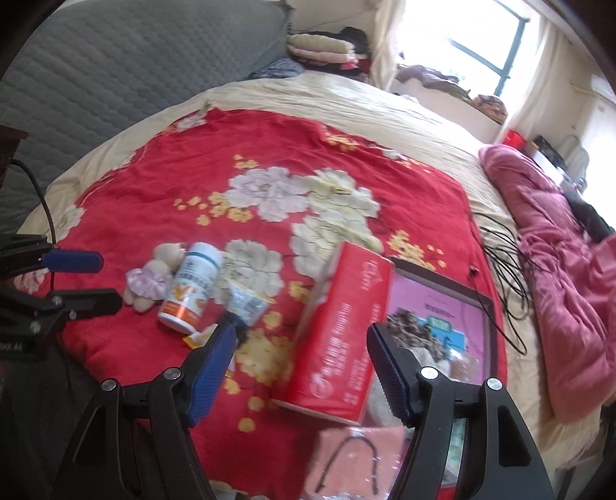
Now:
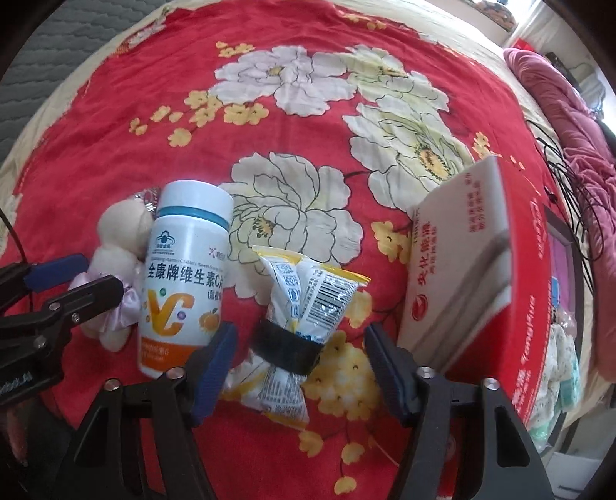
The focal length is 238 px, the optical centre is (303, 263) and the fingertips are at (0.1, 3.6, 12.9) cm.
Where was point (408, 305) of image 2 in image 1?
[299, 322]
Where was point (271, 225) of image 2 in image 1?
[239, 274]
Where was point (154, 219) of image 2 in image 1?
[185, 255]
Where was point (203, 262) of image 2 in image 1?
[204, 278]
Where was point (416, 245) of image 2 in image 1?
[311, 293]
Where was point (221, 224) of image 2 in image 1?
[215, 266]
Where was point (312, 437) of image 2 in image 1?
[233, 383]
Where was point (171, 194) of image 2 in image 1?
[195, 247]
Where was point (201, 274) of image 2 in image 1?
[201, 282]
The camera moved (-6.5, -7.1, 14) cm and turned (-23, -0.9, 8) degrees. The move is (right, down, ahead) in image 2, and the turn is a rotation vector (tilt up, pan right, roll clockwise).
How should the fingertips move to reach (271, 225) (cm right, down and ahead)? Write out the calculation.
Same point in image 1: (239, 274)
Lens distortion: small
With the camera's turn undone = (239, 274) rotated by (23, 0.9, -8) degrees = (235, 185)
Shift in y = 185 − 225 = -40 px
Pixels from centre = 185 − 263 = -78 px
Depth = (focal length × move down − pixels from centre × move ahead) / shift = (238 × (-7.1) − (-78) × 14) / (-40) = (-1689.8 − (-1092)) / (-40) = -597.8 / (-40) = 14.9 cm
Right of the camera = (x − centre x) × depth / focal length = (271 − 303) × 14.9 / 238 = -2.0 cm
Down from the camera = (y − centre y) × depth / focal length = (225 − 263) × 14.9 / 238 = -2.4 cm
Offset = (right, down, depth) − fingertips = (-2.0, -2.4, 14.9) − (0.1, 3.6, 12.9) = (-2.1, -6.0, 2.0) cm
Between the fingers? no
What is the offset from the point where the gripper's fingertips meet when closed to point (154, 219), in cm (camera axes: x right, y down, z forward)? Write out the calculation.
Same point in image 1: (185, 255)
Lens distortion: too large to triangulate
Estimated depth ≈ 11.3 cm
Right of the camera ≈ -8.3 cm
Down from the camera ≈ -2.5 cm
Offset = (right, down, depth) − fingertips = (-8.3, -2.5, 11.3) − (0.1, 3.6, 12.9) = (-8.4, -6.1, -1.6) cm
Between the fingers? no
